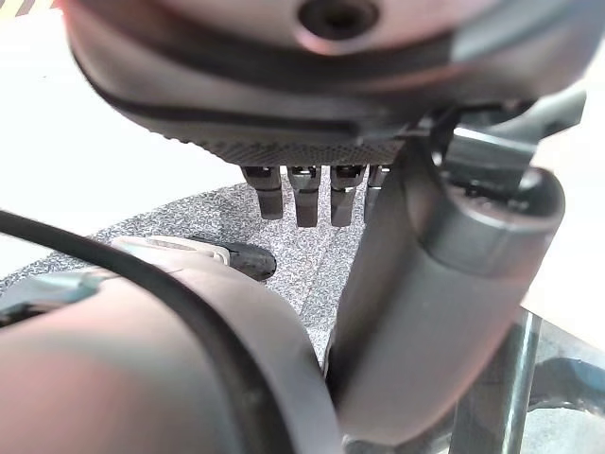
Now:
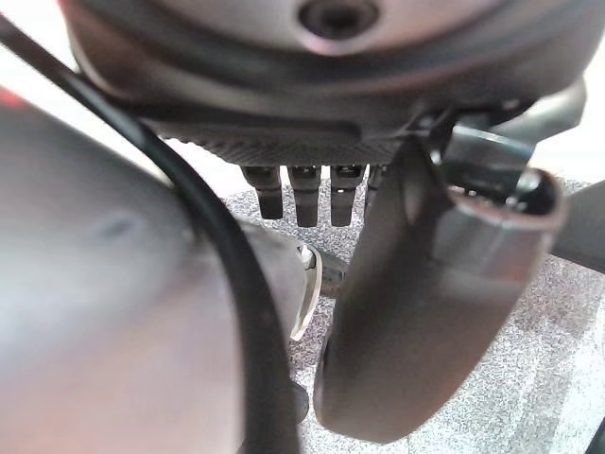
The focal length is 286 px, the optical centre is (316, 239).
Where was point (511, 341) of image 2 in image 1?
hidden
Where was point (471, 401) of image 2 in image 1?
hidden
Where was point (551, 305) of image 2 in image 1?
hidden
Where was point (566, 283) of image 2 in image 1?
hidden
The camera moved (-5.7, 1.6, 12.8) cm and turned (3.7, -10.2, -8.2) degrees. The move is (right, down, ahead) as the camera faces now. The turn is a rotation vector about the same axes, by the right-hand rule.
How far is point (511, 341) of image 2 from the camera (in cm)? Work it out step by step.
In image 1: hidden, so can't triangulate
Estimated depth ≈ 53.2 cm
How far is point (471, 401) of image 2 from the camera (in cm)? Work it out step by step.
In image 1: hidden, so can't triangulate
Estimated depth ≈ 51.9 cm
